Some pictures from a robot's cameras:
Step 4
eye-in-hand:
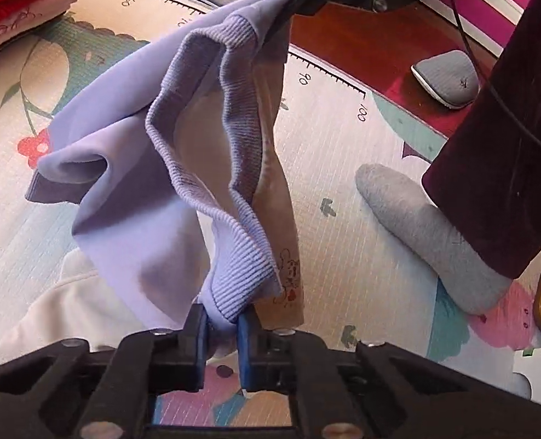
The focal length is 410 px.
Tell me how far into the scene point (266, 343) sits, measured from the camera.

~10.7 centimeters

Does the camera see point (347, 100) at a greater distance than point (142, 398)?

Yes

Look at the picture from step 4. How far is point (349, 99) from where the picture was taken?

~58.7 centimeters

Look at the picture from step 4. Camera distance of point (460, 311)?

~47.6 centimeters

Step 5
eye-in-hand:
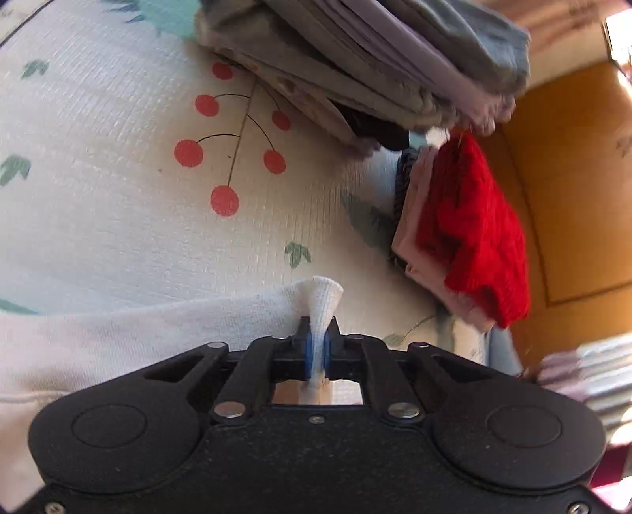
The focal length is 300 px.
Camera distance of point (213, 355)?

~8.5 centimeters

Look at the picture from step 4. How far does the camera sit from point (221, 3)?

~60.3 centimeters

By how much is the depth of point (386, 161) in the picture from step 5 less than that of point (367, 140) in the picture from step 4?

12.9 centimeters

